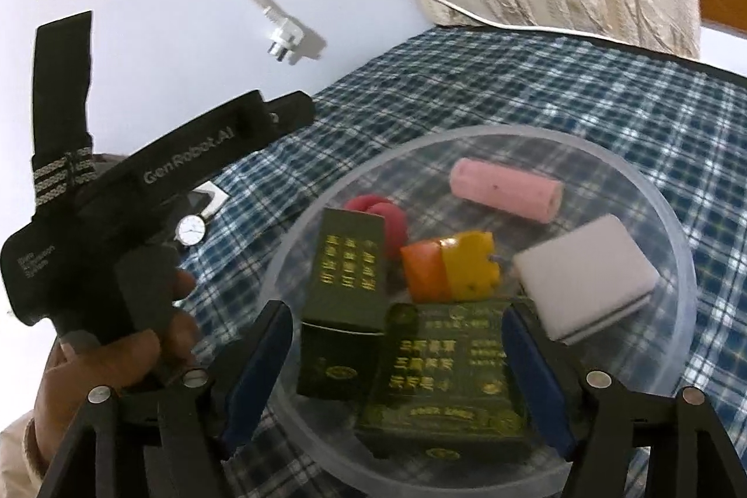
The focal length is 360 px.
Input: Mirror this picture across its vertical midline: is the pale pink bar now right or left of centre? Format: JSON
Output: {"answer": "left"}
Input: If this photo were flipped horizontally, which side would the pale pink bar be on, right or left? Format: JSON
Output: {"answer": "left"}
